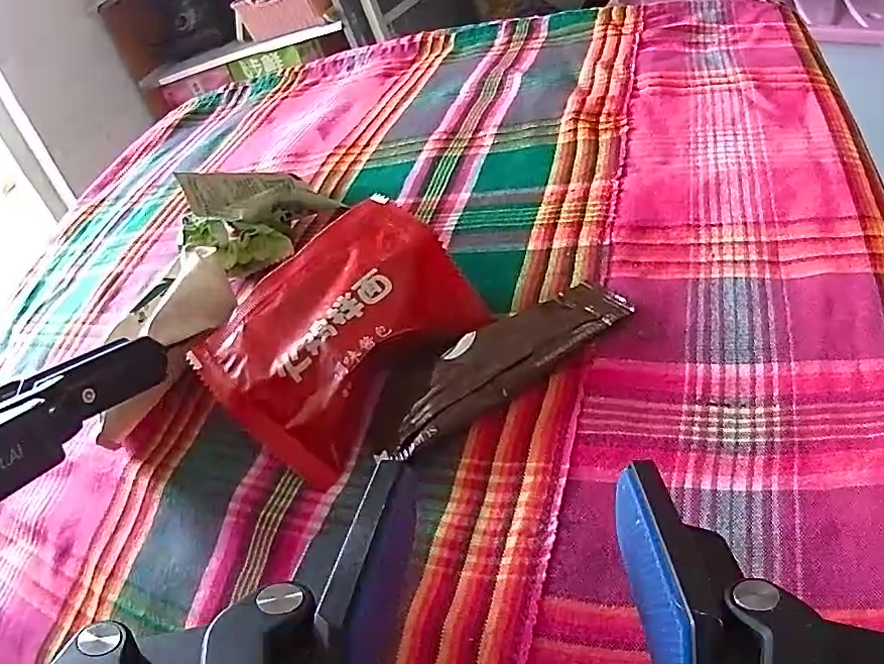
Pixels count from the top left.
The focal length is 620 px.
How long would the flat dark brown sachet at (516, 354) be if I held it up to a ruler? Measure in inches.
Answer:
Best guess, 3.2 inches.
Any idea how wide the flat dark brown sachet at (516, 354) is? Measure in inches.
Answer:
I'd estimate 0.9 inches.
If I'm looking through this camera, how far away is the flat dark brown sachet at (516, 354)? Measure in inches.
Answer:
The flat dark brown sachet at (516, 354) sits about 7.3 inches away.
